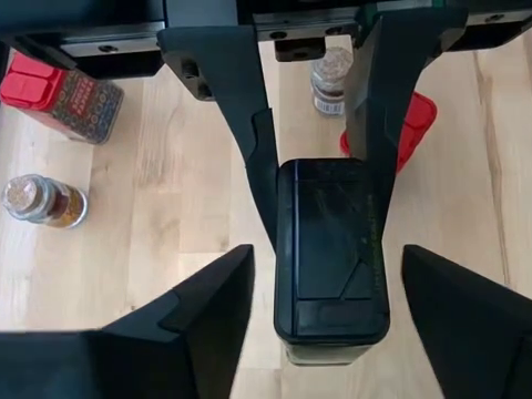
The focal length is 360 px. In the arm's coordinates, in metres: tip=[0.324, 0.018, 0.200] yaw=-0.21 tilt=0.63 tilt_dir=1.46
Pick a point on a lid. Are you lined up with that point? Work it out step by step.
Lid: at (31, 83)
Going straight down, the gripper lands at: (327, 265)
Gap right in the image: about -0.228 m
Gap up in the image: about 0.159 m
Image right, in the arm's axes = (cos(yaw), sin(yaw)) = (cos(-0.21), sin(-0.21)) = (0.978, -0.208)
Image up, in the arm's axes = (-sin(yaw), cos(yaw)) = (0.208, 0.978)
Move = gap right * image right + gap up * image up = -0.228 * (0.978, -0.208) + 0.159 * (0.208, 0.978) = (-0.190, 0.203) m
Target = tip + move = (0.324, 0.018) + (-0.190, 0.203) = (0.134, 0.221) m
Length of the move = sqrt((-0.190)^2 + 0.203^2) = 0.278 m
Lined up (within 0.02 m)? 0.278 >= 0.02, so no
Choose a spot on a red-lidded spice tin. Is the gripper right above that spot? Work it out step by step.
Red-lidded spice tin: at (73, 101)
Going straight down, the gripper lands at: (327, 265)
Gap right in the image: about -0.212 m
Gap up in the image: about 0.158 m
Image right, in the arm's axes = (cos(yaw), sin(yaw)) = (cos(-0.21), sin(-0.21)) = (0.978, -0.208)
Image up, in the arm's axes = (-sin(yaw), cos(yaw)) = (0.208, 0.978)
Move = gap right * image right + gap up * image up = -0.212 * (0.978, -0.208) + 0.158 * (0.208, 0.978) = (-0.174, 0.199) m
Target = tip + move = (0.324, 0.018) + (-0.174, 0.199) = (0.150, 0.217) m
Length of the move = sqrt((-0.174)^2 + 0.199^2) = 0.264 m
Lined up (within 0.02 m)? 0.264 >= 0.02, so no
